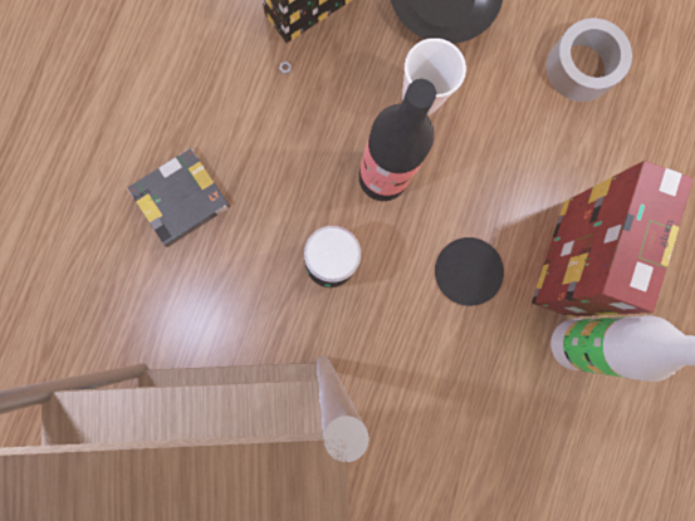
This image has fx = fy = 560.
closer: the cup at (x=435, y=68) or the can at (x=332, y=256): can
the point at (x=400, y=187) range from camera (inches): 31
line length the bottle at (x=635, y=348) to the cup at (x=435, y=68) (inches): 19
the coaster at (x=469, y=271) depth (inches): 33
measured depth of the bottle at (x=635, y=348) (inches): 25
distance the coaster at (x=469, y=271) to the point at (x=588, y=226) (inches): 7
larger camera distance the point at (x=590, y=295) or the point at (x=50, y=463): point at (x=590, y=295)
